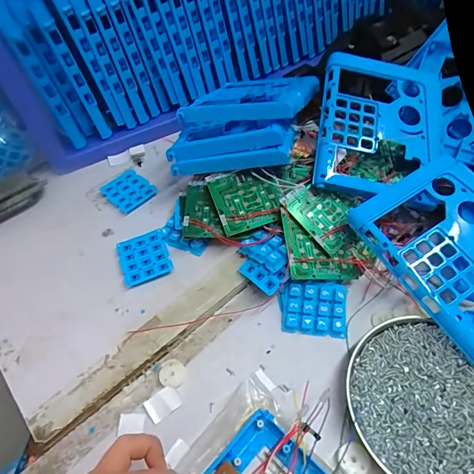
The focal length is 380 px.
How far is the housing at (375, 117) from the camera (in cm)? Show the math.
Opposite edges: (372, 58), (372, 195)
True size ≈ 14.9 cm
Apparent size = 195 - 58 = 137 px
Distance = focal length · true size / apparent size = 380 · 14.9 / 137 = 41.3 cm
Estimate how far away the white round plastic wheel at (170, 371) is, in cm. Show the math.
Opposite edges: (173, 359), (173, 387)
True size ≈ 2.6 cm
Apparent size = 387 - 359 = 28 px
Distance = focal length · true size / apparent size = 380 · 2.6 / 28 = 35.3 cm
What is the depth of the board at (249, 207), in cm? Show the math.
Opposite edges: (217, 213), (281, 192)
True size ≈ 7.0 cm
Apparent size = √((281 - 217)² + (213 - 192)²) = 67 px
Distance = focal length · true size / apparent size = 380 · 7.0 / 67 = 39.7 cm
